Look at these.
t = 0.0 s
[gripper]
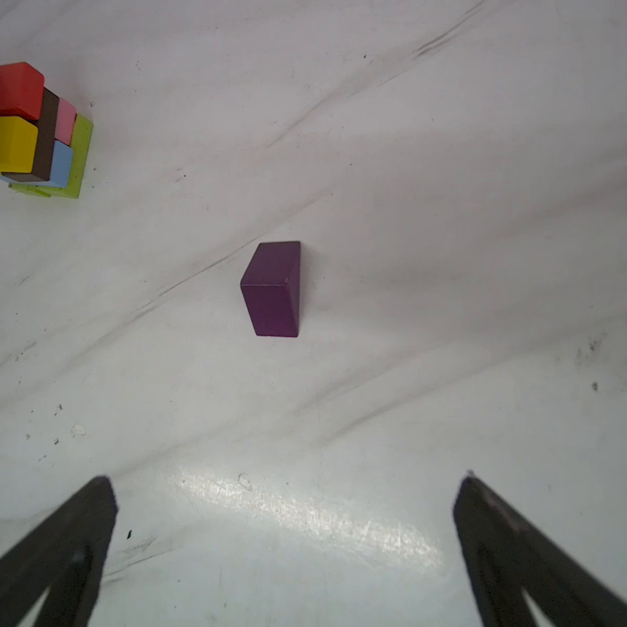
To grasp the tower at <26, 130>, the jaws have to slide left.
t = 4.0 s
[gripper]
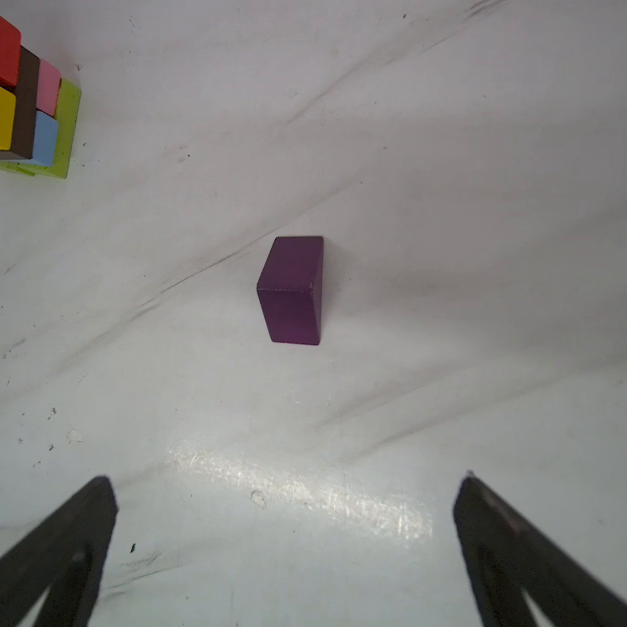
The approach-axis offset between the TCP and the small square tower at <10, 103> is 17 cm.
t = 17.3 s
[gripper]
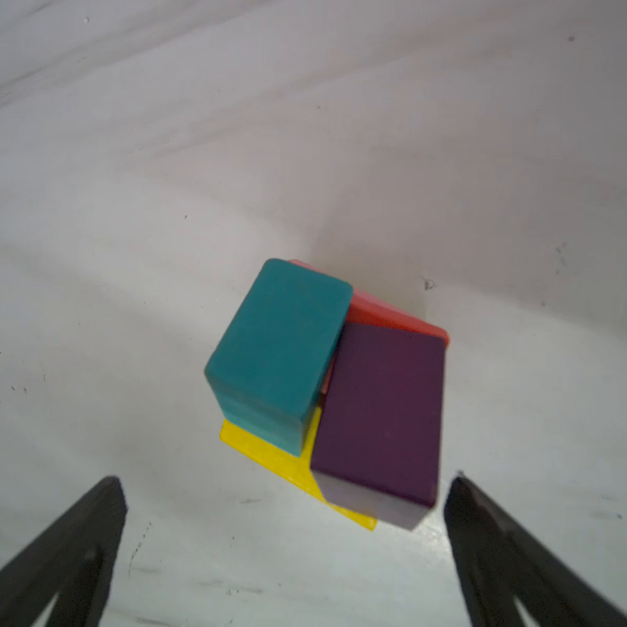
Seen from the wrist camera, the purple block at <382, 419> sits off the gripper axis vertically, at 2 cm up.
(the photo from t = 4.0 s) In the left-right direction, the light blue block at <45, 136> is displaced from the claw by 15 cm left.
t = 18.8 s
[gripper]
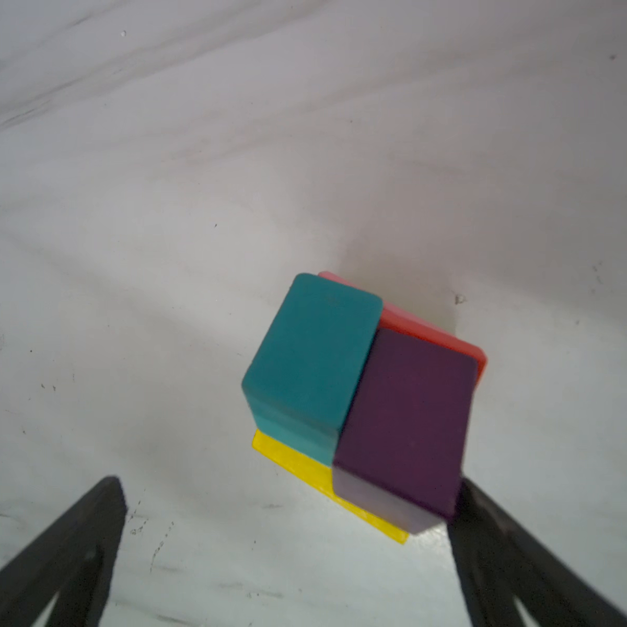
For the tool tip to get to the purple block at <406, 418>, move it 3 cm right, 2 cm up and 1 cm forward.
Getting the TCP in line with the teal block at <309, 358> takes 1 cm right and 3 cm up.
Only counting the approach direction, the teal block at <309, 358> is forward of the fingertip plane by 2 cm.
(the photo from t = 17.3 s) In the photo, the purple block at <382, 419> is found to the right of the gripper.
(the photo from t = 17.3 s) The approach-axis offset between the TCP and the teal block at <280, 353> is 2 cm.
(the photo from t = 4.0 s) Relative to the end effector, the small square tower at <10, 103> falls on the left.
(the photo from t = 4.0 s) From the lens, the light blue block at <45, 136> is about 23 cm away.
